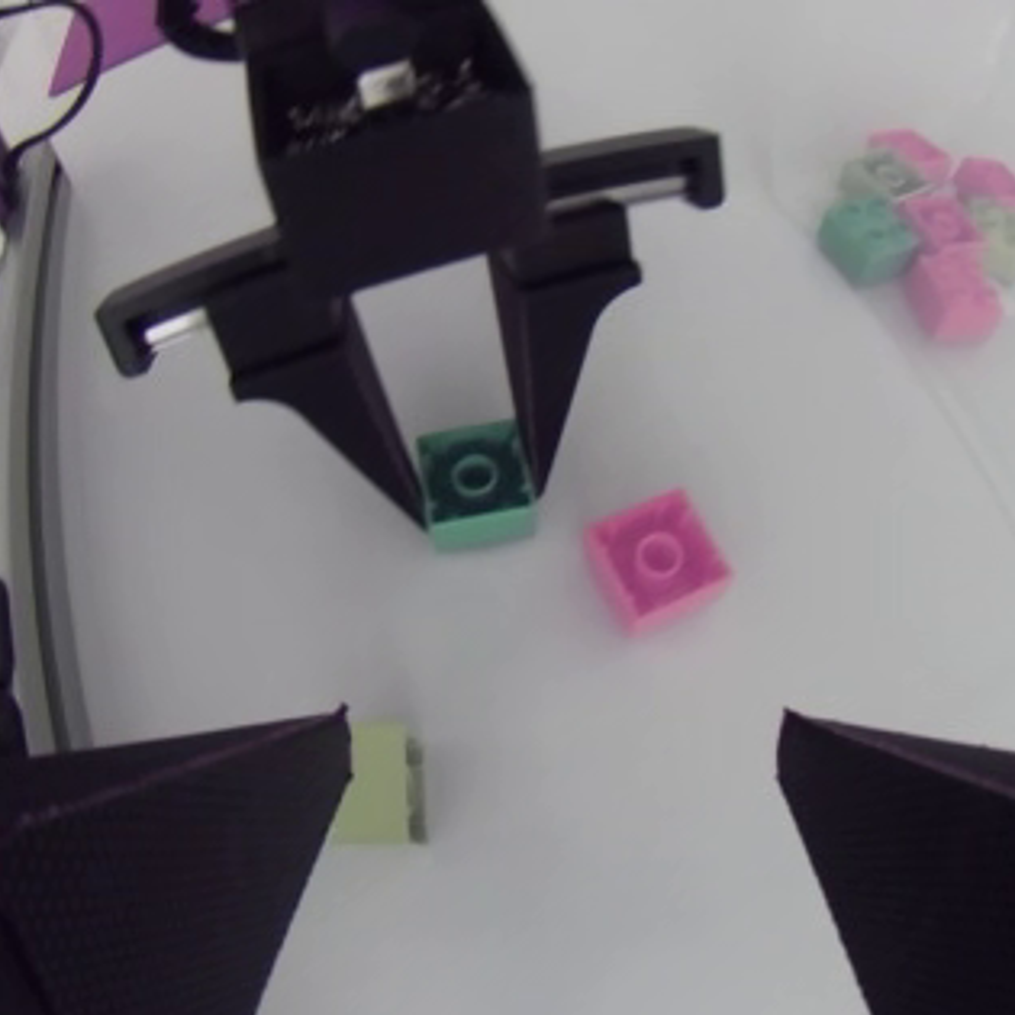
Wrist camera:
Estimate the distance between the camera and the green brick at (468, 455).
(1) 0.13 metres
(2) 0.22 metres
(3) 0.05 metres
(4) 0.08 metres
2
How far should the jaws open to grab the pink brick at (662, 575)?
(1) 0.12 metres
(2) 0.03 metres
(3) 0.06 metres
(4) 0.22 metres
2
